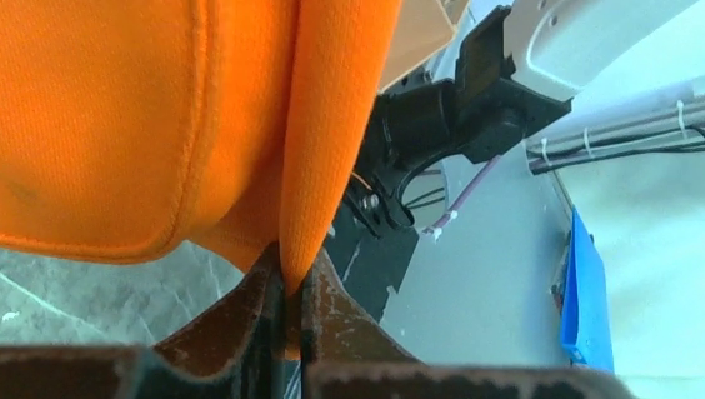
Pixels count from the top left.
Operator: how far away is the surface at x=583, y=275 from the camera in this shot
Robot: about 0.755 m
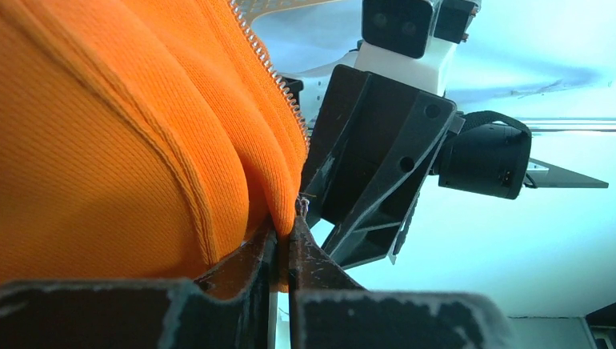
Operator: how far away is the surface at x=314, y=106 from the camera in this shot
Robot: about 0.443 m
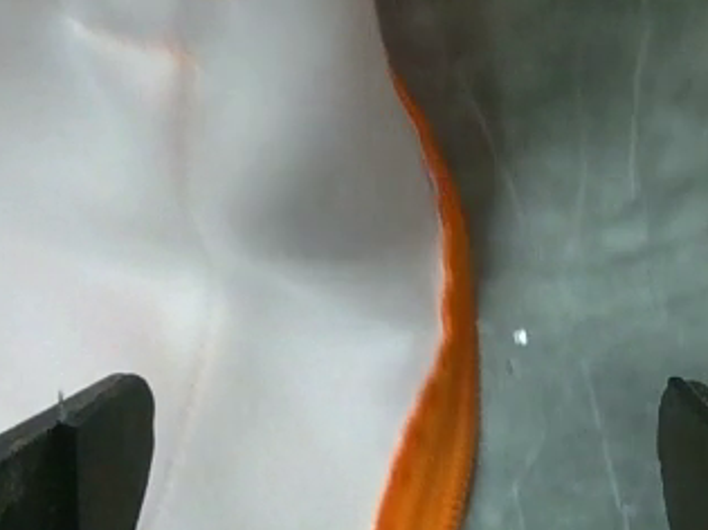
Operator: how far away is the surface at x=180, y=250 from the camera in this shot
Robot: about 0.204 m
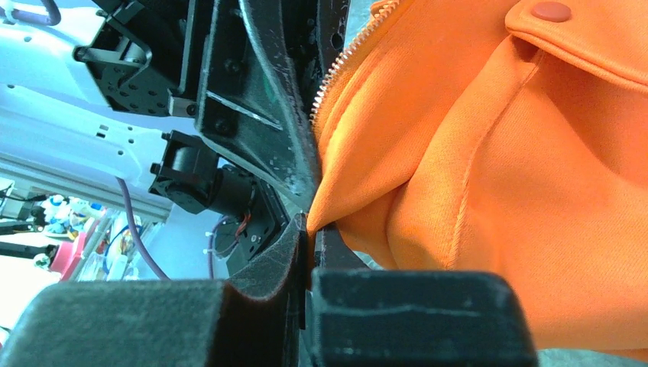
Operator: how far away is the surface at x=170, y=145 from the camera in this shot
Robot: about 0.405 m
